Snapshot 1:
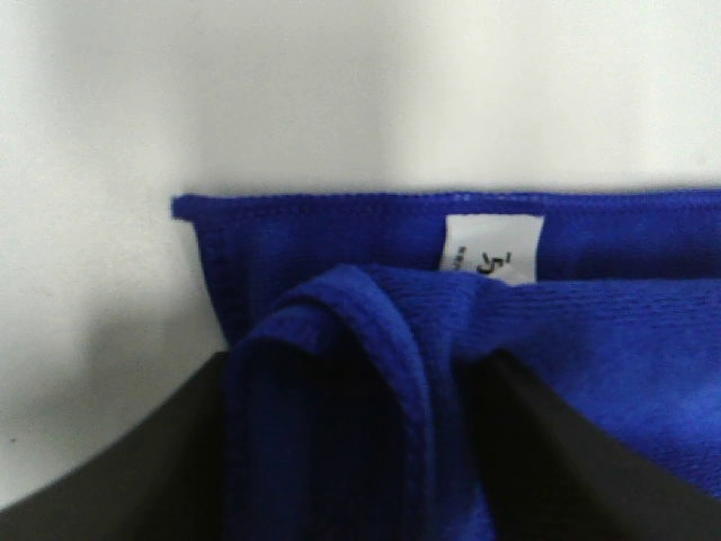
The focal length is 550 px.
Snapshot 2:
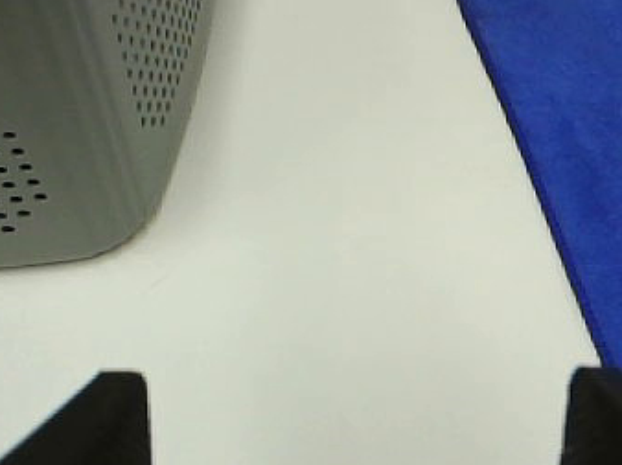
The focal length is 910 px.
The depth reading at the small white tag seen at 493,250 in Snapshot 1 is 12.6 cm.
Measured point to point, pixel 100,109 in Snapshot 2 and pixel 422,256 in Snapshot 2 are 16.8 cm apart.
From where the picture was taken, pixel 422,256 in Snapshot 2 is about 44.7 cm away.
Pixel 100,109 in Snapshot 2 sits 39.2 cm from the camera.
